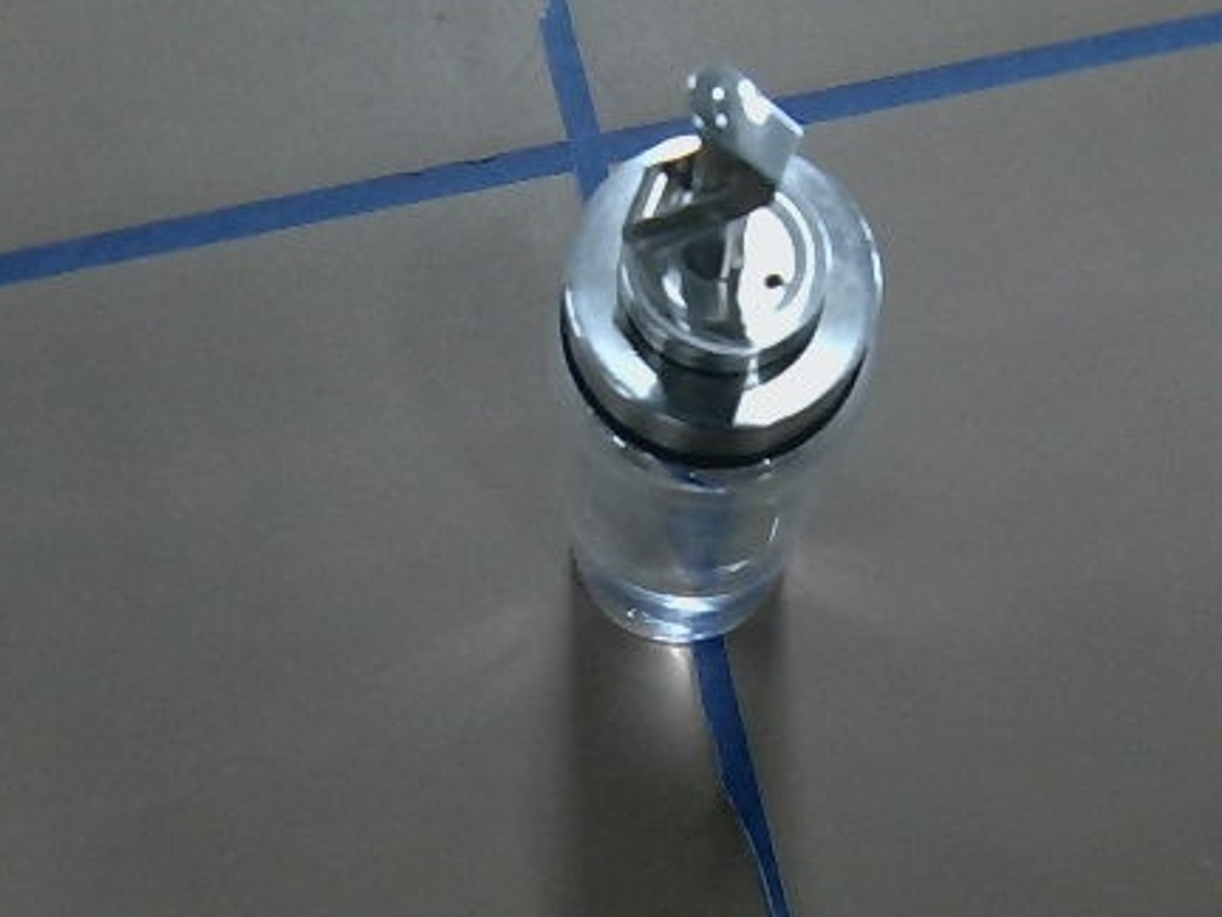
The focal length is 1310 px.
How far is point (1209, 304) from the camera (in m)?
0.394
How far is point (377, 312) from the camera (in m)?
0.381
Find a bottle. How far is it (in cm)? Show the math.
Position in the image: (722, 284)
Edge pixels: (561, 327), (861, 387)
Span in pixels = sqrt((861 - 561)^2 + (387 - 327)^2) = 306 px
Actual span: about 5.2 cm
Depth = focal length * actual span / span in pixels = 1310 * 5.2 / 306 = 22.3 cm
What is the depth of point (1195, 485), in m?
0.384
